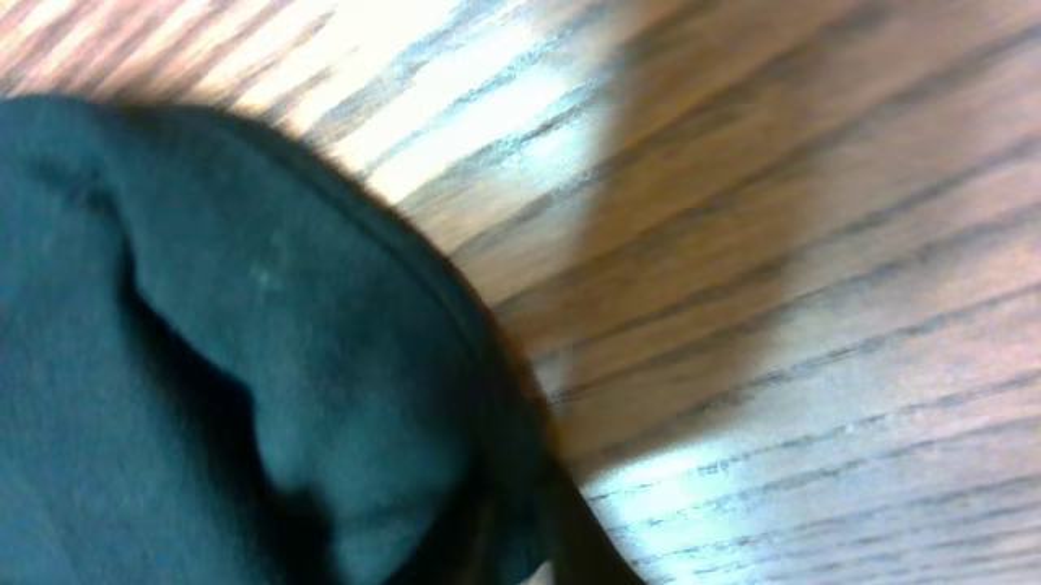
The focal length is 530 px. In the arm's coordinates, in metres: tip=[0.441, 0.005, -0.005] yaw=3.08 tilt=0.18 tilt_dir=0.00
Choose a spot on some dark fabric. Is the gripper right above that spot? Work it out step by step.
Dark fabric: pixel (269, 420)
Where the gripper would land: (514, 484)
Error right in the picture ≈ -0.045 m
Error up in the picture ≈ 0.010 m
Picture right, in the arm's axes = (cos(yaw), sin(yaw)) = (cos(3.08), sin(3.08)) = (-0.998, 0.062)
Picture up, in the arm's axes = (-sin(yaw), cos(yaw)) = (-0.062, -0.998)
Move = error right × picture right + error up × picture up = -0.045 × (-0.998, 0.062) + 0.010 × (-0.062, -0.998) = (0.044, -0.013) m
New position = tip + move = (0.441, 0.005) + (0.044, -0.013) = (0.485, -0.008) m
Distance to move = √(0.044² + (-0.013)²) = 0.046 m
Lined up (within 0.02 m)? 0.046 ≥ 0.02, so no
